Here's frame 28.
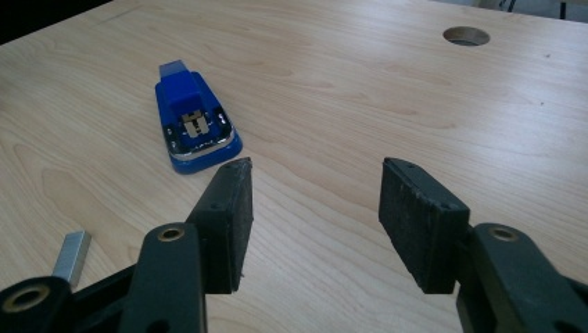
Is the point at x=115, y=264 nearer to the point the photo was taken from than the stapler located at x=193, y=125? yes
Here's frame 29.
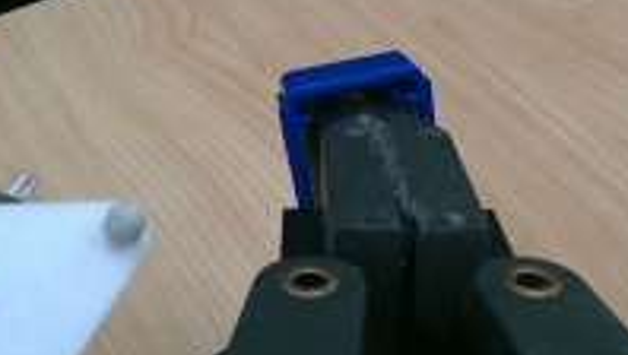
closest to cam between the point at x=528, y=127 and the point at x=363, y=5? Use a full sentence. Of the point at x=528, y=127 and the point at x=363, y=5, the lower depth value goes to the point at x=528, y=127.
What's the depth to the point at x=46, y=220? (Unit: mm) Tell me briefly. The point at x=46, y=220 is at a depth of 89 millimeters.
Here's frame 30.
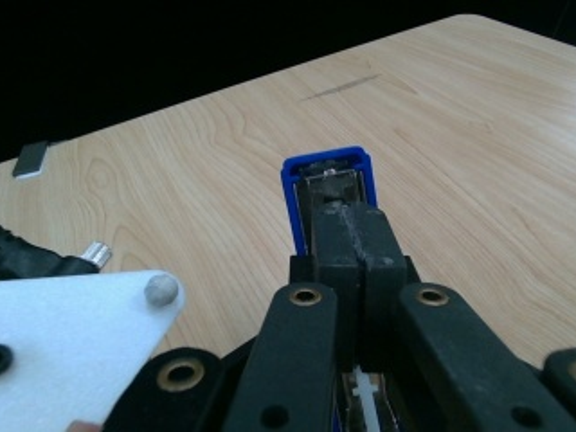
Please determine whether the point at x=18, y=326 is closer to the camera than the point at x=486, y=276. yes
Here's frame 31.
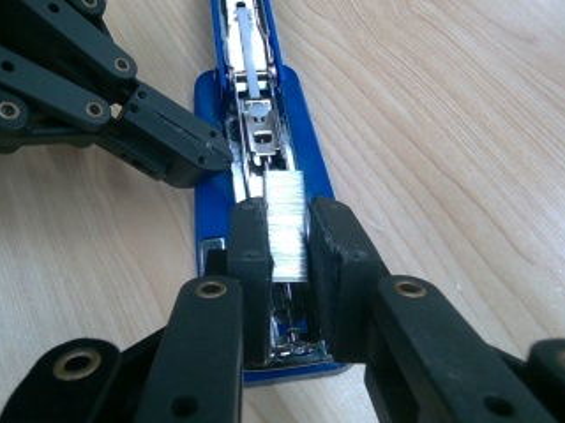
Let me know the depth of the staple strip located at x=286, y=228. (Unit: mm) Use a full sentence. Relative to the camera, the staple strip located at x=286, y=228 sits at a depth of 96 millimeters.
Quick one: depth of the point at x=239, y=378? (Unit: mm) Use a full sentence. The camera sees the point at x=239, y=378 at a depth of 53 millimeters.
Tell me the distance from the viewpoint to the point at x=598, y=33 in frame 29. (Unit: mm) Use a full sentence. The depth at the point at x=598, y=33 in frame 29 is 328 millimeters.
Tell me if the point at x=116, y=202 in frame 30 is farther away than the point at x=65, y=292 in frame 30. yes
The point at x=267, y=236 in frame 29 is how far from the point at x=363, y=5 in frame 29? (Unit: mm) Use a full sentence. The segment joining the point at x=363, y=5 in frame 29 and the point at x=267, y=236 in frame 29 has a length of 165 millimeters.
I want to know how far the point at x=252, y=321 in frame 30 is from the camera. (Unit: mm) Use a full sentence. The distance between the camera and the point at x=252, y=321 in frame 30 comes out to 208 millimeters.
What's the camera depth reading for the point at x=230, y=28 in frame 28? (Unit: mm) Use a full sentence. The camera is separated from the point at x=230, y=28 in frame 28 by 408 millimeters.
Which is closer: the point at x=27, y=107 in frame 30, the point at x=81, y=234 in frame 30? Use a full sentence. Of the point at x=81, y=234 in frame 30 and the point at x=27, y=107 in frame 30, the one nearer the lens is the point at x=81, y=234 in frame 30.
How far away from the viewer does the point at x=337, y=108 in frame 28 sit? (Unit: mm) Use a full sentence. The estimated depth of the point at x=337, y=108 in frame 28 from the camera is 273 millimeters.
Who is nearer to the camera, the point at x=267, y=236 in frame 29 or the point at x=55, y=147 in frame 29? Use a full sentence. Between the point at x=267, y=236 in frame 29 and the point at x=55, y=147 in frame 29, the one more in the foreground is the point at x=267, y=236 in frame 29.
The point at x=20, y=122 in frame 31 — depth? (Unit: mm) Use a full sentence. From where the picture was taken, the point at x=20, y=122 in frame 31 is about 95 millimeters away.
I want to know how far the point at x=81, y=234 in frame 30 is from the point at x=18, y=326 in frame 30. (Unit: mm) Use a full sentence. Taking depth into account, the point at x=81, y=234 in frame 30 and the point at x=18, y=326 in frame 30 are 241 millimeters apart.
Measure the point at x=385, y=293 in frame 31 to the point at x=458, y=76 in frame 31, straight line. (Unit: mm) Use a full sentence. The distance of the point at x=385, y=293 in frame 31 from the point at x=458, y=76 in frame 31 is about 168 millimeters.
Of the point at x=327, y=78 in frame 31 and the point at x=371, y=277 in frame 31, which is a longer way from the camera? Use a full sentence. Of the pair the point at x=327, y=78 in frame 31 and the point at x=371, y=277 in frame 31, the one farther out is the point at x=327, y=78 in frame 31.
